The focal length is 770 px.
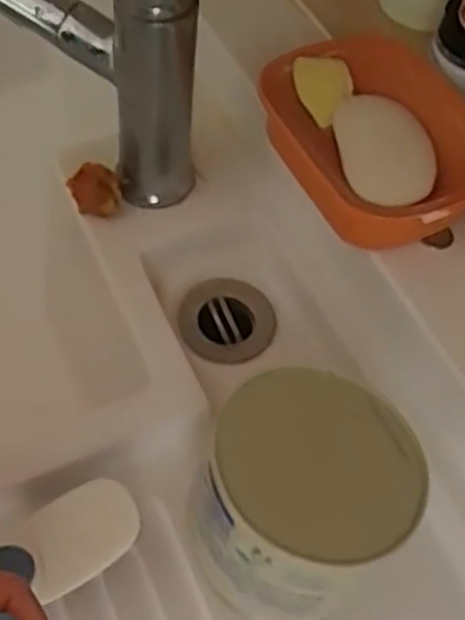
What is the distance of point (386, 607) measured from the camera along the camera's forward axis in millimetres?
399

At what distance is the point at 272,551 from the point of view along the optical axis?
335 mm

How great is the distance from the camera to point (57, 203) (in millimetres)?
907

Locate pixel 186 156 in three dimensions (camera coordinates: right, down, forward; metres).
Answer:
(-0.029, -0.098, 0.481)

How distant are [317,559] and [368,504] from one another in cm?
3.2

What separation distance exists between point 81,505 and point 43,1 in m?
0.269

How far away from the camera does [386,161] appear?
18.12 inches

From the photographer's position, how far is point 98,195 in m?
0.466

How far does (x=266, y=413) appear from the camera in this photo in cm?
35.5

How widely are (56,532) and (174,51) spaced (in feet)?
0.808

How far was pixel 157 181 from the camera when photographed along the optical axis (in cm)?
50.0

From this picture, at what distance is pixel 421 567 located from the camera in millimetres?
400

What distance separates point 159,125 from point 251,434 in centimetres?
20.2

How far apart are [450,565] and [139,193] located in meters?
0.259

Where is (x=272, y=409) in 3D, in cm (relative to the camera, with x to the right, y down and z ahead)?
(1.6, 4.2, 35.7)

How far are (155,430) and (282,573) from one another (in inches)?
4.14

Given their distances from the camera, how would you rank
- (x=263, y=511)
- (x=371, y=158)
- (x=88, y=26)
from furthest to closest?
(x=371, y=158) → (x=88, y=26) → (x=263, y=511)

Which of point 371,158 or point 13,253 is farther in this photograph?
point 13,253

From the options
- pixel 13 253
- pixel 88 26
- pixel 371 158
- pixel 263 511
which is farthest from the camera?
pixel 13 253

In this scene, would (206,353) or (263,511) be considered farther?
(206,353)

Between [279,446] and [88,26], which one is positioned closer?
[279,446]

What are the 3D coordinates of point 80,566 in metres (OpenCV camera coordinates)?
(-0.071, 0.117, 0.364)

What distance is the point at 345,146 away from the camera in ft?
1.537
